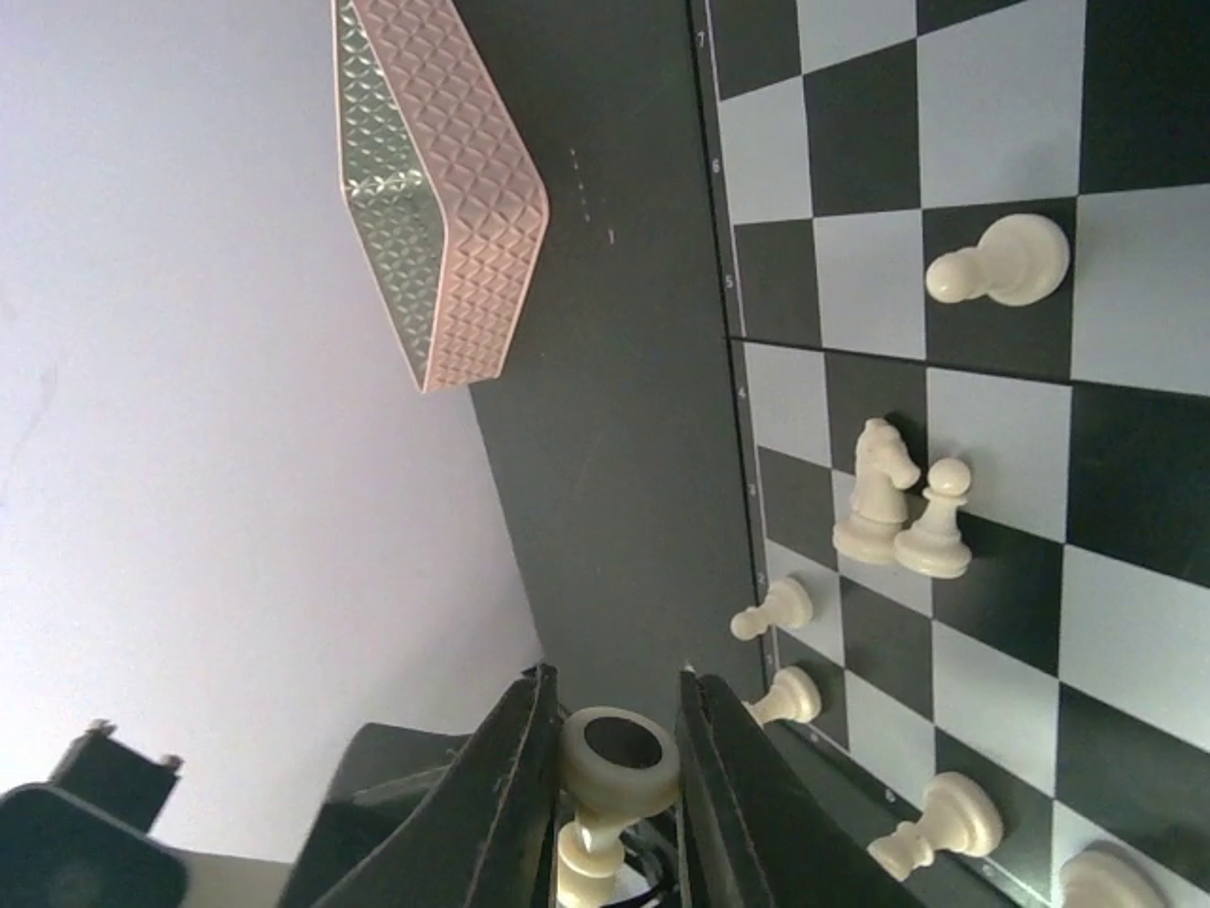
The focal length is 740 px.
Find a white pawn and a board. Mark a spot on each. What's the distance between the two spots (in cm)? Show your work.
White pawn: pixel (931, 549), depth ≈ 15.7 cm
Board: pixel (880, 127), depth ≈ 15.2 cm
Offset across the image ≈ 8.9 cm
Depth offset = 15.7 - 15.2 = 0.5 cm
Distance = sqrt(offset across the image^2 + depth offset^2) = sqrt(8.9^2 + 0.5^2) = 8.9 cm
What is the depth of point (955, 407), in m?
0.16
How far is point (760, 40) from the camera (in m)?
0.17
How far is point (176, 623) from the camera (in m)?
0.55
